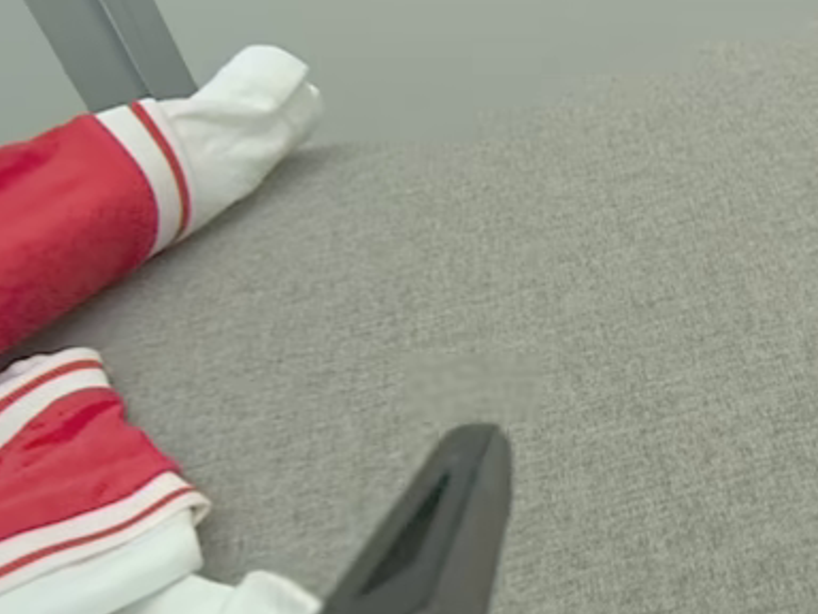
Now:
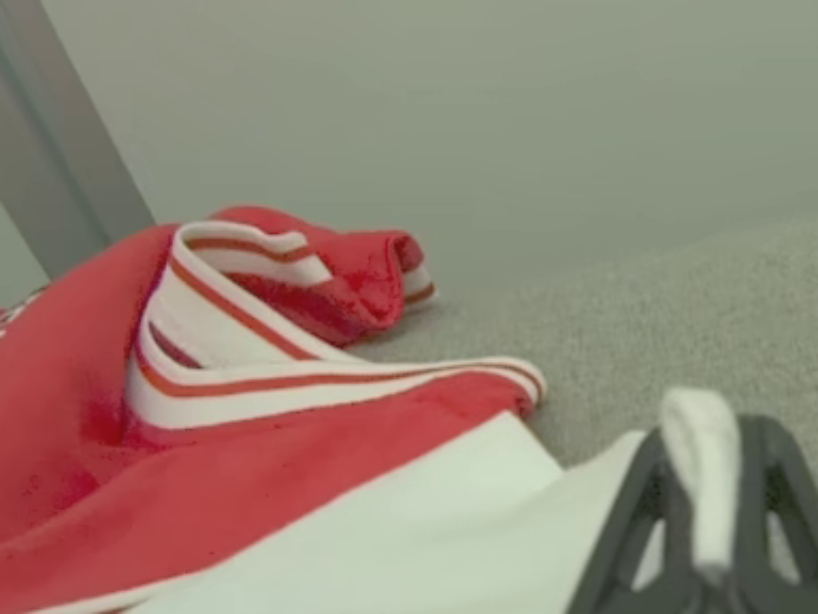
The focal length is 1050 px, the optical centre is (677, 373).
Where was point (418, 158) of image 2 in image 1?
[420, 35]
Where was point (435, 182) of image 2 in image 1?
[434, 55]
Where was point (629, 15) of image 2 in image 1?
out of view
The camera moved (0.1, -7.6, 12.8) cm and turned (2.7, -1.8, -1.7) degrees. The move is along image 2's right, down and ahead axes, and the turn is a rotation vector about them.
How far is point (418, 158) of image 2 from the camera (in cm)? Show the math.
Match in image 1: (420, 35)
Lens distortion: small
With the camera's turn undone = (420, 35) rotated by (-2.7, 1.8, 1.7) degrees = (467, 84)
Disparity in y = 84 - 158 = -74 px
Pixels from centre = 84 - 373 = -289 px
Depth = (focal length * move down - pixels from centre * move ahead) / disparity = (1050 * (-7.6) - (-289) * 12.8) / (-74) = (-7980 - (-3699.2)) / (-74) = -4280.8 / (-74) = 57.8 cm
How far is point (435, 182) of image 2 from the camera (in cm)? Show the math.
Match in image 1: (434, 55)
Lens distortion: small
With the camera's turn undone = (434, 55) rotated by (-2.7, 1.8, 1.7) degrees = (480, 104)
Disparity in y = 104 - 182 = -78 px
Pixels from centre = 104 - 373 = -269 px
Depth = (focal length * move down - pixels from centre * move ahead) / disparity = (1050 * (-7.6) - (-269) * 12.8) / (-78) = (-7980 - (-3443.2)) / (-78) = -4536.8 / (-78) = 58.2 cm
